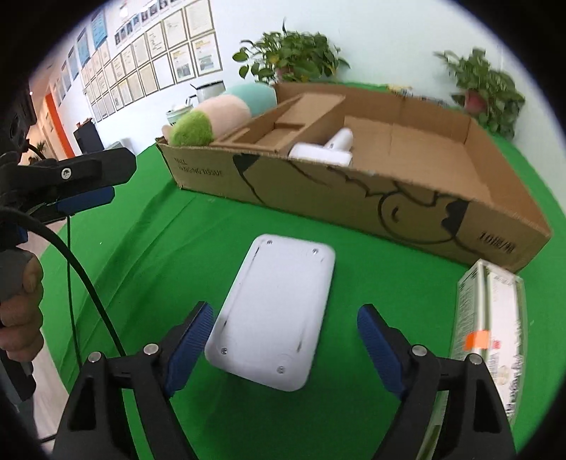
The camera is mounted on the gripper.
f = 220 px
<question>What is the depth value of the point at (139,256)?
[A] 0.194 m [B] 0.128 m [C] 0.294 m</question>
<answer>[A] 0.194 m</answer>
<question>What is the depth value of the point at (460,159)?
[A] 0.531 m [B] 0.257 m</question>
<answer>[B] 0.257 m</answer>
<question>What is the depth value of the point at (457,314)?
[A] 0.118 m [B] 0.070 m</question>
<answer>[A] 0.118 m</answer>
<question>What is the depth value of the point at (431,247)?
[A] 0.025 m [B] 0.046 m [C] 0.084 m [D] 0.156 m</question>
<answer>[D] 0.156 m</answer>
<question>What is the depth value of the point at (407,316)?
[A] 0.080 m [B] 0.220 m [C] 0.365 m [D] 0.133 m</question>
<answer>[D] 0.133 m</answer>
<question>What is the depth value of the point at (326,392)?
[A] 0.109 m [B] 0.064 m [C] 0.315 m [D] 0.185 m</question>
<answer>[A] 0.109 m</answer>
